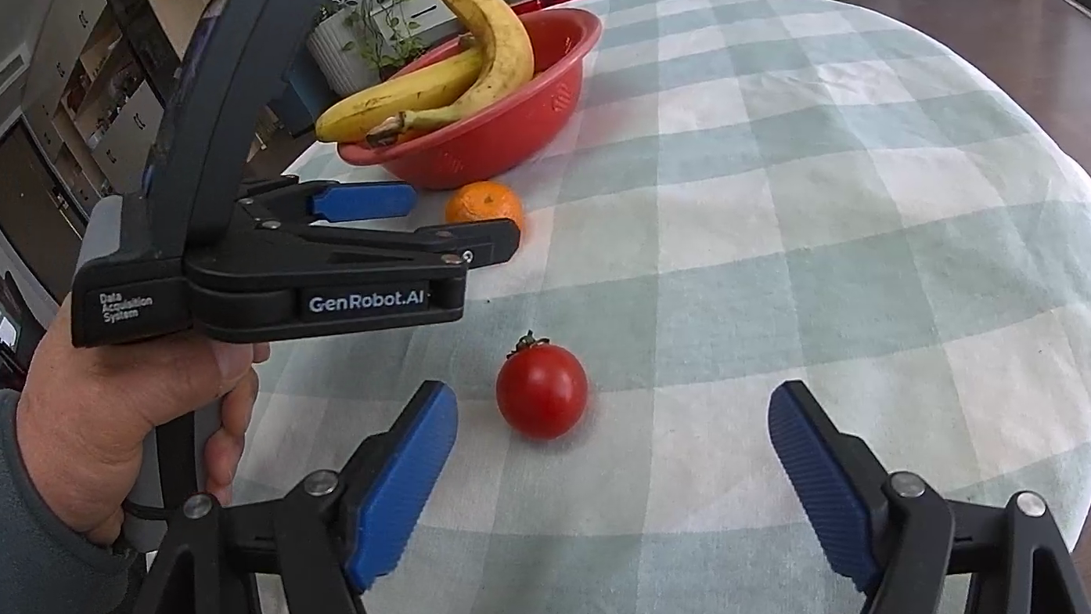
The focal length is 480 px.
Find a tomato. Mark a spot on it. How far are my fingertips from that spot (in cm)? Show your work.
Where the fingertips would meet: at (614, 391), depth ≈ 12.9 cm
Tomato: at (540, 385), depth ≈ 14.8 cm
Ahead = object depth - fingertip depth = 14.8 - 12.9 = 1.9 cm
Right of the fingertips ≈ -2.3 cm
Down from the fingertips ≈ 0.4 cm
Straight-line distance = √(ahead² + right² + down²) = √(1.9² + (-2.3)² + 0.4²) = 3.0 cm
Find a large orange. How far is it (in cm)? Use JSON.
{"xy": [480, 201], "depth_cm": 22.7}
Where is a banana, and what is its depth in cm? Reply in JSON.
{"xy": [436, 84], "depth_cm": 27.8}
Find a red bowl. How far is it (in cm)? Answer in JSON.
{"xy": [492, 141], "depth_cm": 24.9}
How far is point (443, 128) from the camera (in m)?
0.23
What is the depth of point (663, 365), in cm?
17.1
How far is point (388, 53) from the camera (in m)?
1.93
